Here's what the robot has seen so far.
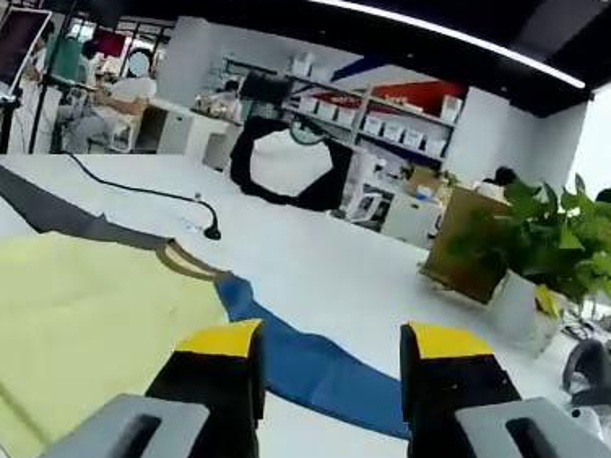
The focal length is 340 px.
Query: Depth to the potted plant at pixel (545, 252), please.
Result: Roughly 53.8 cm.
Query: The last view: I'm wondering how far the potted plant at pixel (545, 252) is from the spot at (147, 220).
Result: 77.5 cm
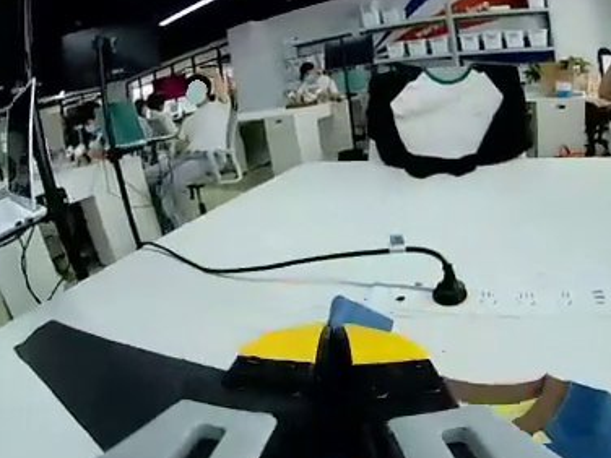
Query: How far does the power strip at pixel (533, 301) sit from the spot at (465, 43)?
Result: Approximately 469.9 cm.
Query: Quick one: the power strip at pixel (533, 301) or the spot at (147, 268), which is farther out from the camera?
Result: Farther: the spot at (147, 268)
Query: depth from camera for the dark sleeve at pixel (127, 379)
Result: That's 29.0 cm.
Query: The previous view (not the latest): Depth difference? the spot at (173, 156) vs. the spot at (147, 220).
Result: 63.5 cm, approximately.
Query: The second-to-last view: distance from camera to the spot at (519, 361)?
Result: About 51.5 cm from the camera.
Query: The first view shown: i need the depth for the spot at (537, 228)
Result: That's 55.8 cm.
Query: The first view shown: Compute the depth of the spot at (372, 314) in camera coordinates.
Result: Depth: 58.7 cm.
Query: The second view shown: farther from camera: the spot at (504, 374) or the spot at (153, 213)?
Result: The spot at (153, 213) lies farther out.
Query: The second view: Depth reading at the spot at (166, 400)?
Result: Looks like 26.4 cm.
